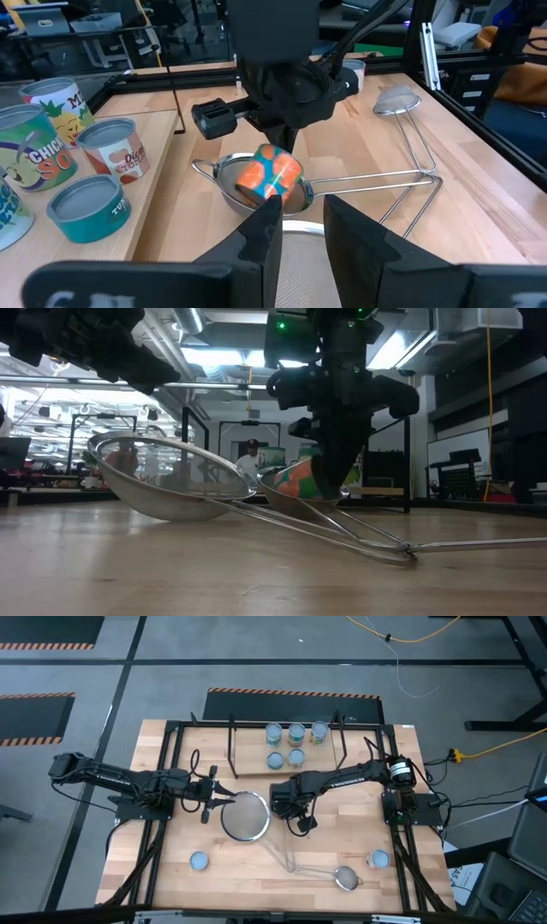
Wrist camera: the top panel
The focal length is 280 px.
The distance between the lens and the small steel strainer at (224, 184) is 29.9 centimetres.
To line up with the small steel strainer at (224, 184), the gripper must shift left.
